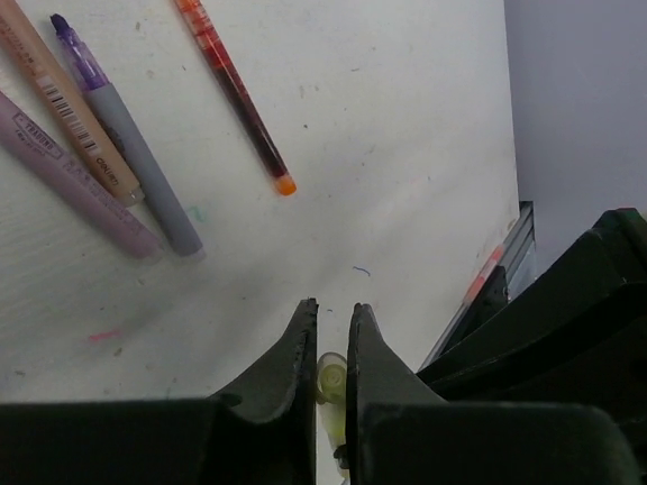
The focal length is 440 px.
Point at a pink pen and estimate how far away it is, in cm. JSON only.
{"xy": [28, 144], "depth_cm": 14.1}
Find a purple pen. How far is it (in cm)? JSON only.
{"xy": [103, 99], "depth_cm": 15.9}
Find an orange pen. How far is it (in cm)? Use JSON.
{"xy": [196, 16], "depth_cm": 19.1}
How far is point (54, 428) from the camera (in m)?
0.032
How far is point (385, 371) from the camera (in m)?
0.087
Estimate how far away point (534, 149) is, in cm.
70.7
